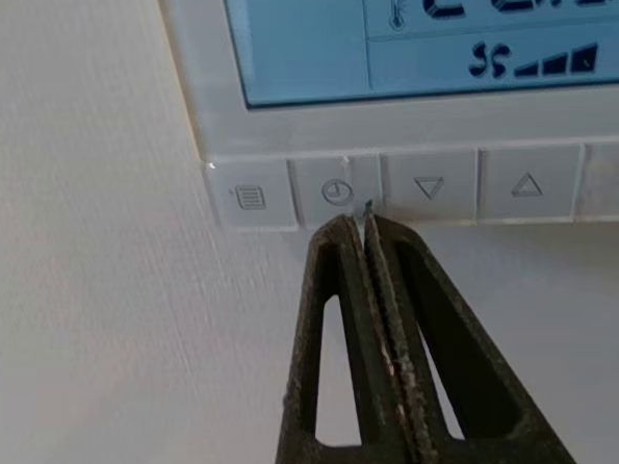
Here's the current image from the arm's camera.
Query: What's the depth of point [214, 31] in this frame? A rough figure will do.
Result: About 11 cm.
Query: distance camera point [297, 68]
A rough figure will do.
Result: Maybe 11 cm.
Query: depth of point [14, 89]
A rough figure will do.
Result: Somewhere near 13 cm.
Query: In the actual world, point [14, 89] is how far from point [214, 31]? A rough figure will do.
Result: I get 5 cm.
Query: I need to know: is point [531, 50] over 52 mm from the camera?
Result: yes
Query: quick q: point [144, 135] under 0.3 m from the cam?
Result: yes
